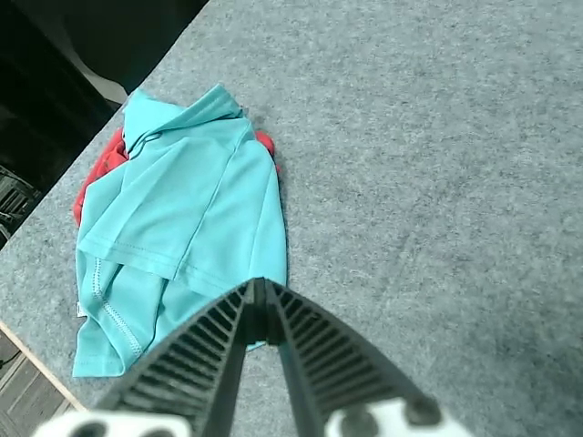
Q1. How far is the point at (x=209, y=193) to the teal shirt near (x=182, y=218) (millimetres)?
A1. 31

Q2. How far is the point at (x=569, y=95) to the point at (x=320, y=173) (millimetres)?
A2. 212

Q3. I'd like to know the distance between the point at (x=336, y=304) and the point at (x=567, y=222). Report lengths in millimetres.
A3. 172

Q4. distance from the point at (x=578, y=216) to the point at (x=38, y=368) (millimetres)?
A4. 445

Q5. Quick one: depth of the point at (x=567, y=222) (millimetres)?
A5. 289

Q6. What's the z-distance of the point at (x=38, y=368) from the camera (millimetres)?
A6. 356

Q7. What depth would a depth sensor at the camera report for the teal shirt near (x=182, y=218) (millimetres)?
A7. 344

